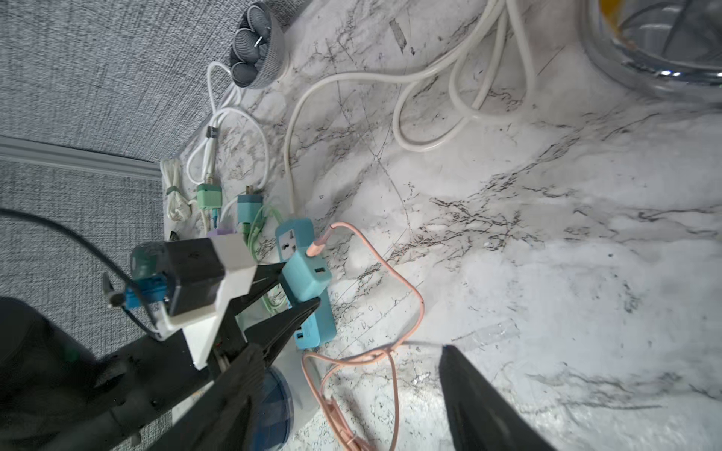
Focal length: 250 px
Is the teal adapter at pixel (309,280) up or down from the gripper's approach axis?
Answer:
down
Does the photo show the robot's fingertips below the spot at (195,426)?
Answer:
no
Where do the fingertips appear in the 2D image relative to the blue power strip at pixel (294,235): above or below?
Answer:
below
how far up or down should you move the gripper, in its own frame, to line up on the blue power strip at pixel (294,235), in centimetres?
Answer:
8 cm down
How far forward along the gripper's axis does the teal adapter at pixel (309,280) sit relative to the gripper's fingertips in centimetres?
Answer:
13 cm
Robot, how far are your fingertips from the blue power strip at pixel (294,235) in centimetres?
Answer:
26 cm
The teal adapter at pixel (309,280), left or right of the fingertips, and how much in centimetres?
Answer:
4 cm left
